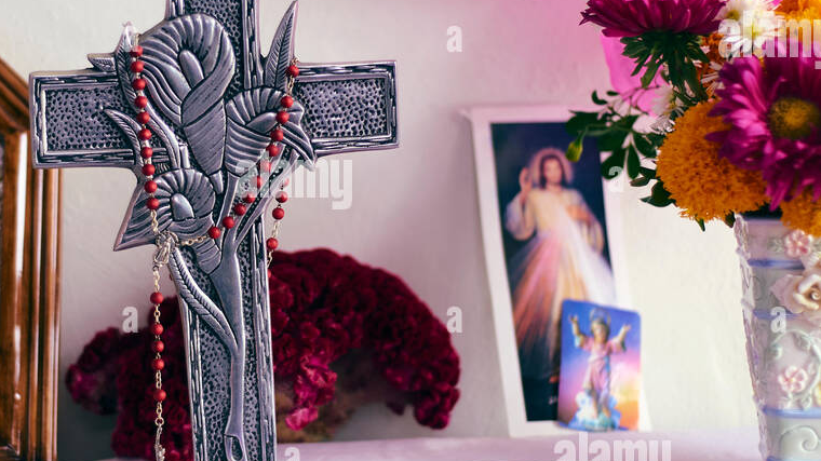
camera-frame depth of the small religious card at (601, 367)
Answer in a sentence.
I'd estimate 43.0 inches.
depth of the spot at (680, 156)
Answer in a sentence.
I'd estimate 35.3 inches.
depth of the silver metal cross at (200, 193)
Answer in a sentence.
I'd estimate 36.6 inches.
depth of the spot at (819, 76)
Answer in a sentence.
I'd estimate 33.8 inches.
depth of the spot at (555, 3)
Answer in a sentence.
I'd estimate 44.2 inches.
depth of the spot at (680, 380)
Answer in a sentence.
I'd estimate 44.5 inches.
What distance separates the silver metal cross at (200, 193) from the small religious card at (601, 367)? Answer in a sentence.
It's about 12.9 inches.
